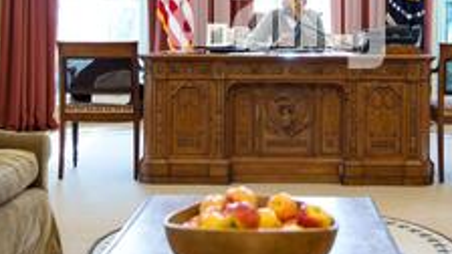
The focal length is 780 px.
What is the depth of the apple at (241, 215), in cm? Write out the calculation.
Edge pixels: (223, 213), (259, 213)
Physical size ≈ 7.9 cm
Size in pixels = 259 - 223 = 36 px
Distance from the camera = focal length · physical size / size in pixels = 780 · 7.9 / 36 = 171.2 cm
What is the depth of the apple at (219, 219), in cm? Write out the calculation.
Edge pixels: (198, 222), (234, 222)
Physical size ≈ 8.0 cm
Size in pixels = 234 - 198 = 36 px
Distance from the camera = focal length · physical size / size in pixels = 780 · 8.0 / 36 = 173.3 cm
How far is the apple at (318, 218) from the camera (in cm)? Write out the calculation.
Edge pixels: (298, 218), (333, 219)
Physical size ≈ 8.3 cm
Size in pixels = √((333 - 298)² + (219 - 218)²) = 35 px
Distance from the camera = focal length · physical size / size in pixels = 780 · 8.3 / 35 = 185.0 cm
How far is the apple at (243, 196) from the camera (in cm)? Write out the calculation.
Edge pixels: (224, 192), (258, 197)
Physical size ≈ 8.4 cm
Size in pixels = √((258 - 224)² + (197 - 192)²) = 34 px
Distance from the camera = focal length · physical size / size in pixels = 780 · 8.4 / 34 = 192.7 cm
